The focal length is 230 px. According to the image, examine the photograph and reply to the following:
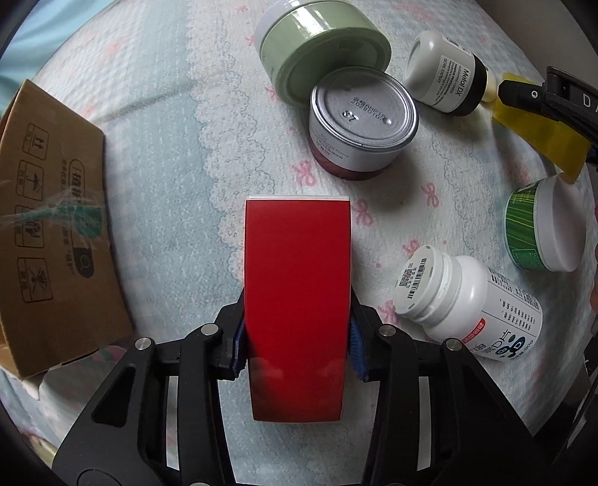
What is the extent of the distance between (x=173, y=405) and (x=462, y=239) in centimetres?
22.5

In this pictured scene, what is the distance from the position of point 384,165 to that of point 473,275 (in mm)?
69

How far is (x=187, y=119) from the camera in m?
0.126

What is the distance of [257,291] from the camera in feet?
0.264

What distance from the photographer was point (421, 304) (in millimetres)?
88

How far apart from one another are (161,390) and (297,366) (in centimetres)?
5.3

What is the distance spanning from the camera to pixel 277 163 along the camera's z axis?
12.3 cm

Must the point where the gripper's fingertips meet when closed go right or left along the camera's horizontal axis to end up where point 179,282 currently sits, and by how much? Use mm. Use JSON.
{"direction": "left", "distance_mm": 69}

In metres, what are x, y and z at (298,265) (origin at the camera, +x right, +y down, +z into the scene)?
(0.000, 0.013, 0.081)

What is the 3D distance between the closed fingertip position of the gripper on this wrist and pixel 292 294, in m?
0.051

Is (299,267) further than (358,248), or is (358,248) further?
(358,248)

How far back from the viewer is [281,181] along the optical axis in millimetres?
122

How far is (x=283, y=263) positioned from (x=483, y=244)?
13.2cm

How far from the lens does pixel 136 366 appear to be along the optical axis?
0.167 feet

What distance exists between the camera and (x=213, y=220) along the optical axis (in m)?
0.121

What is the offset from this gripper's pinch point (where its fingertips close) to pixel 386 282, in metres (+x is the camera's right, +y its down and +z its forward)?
(0.047, -0.006, -0.015)

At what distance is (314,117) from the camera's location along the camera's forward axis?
0.298ft

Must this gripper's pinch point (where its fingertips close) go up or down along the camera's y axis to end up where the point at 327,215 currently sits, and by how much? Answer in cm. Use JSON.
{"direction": "up", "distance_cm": 4.0}

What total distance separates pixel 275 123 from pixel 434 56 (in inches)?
4.12

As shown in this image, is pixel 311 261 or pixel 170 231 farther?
pixel 170 231

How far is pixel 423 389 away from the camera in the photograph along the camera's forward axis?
0.347 ft

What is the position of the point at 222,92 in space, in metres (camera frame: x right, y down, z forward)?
(-0.051, -0.091, 0.127)

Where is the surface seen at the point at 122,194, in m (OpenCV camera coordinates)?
(-0.122, -0.024, 0.123)

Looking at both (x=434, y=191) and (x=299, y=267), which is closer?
(x=299, y=267)

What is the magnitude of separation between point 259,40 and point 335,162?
0.259 feet
